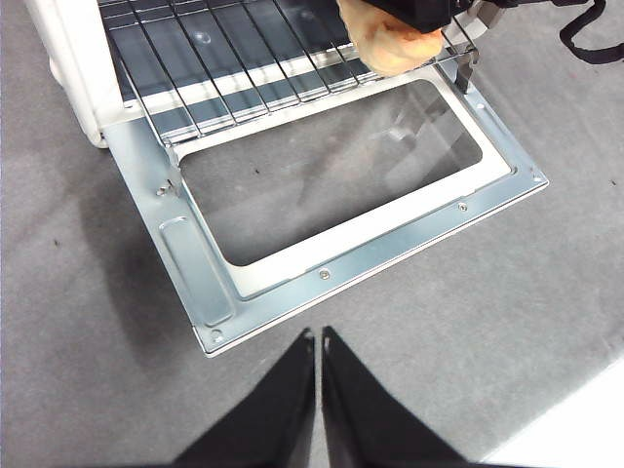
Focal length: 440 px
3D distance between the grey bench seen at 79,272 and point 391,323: 21.4 centimeters.
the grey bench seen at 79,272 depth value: 28.7 centimeters.
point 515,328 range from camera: 34.5 centimeters.
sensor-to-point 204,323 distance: 25.0 centimeters.
